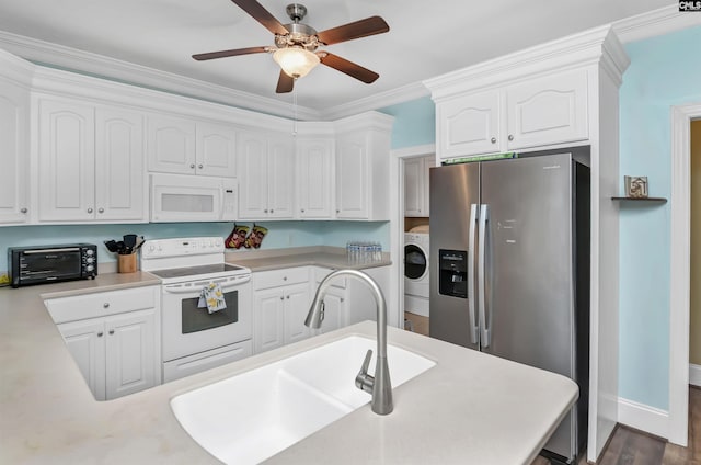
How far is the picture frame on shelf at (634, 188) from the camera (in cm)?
227.5
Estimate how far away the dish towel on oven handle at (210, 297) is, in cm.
282.4
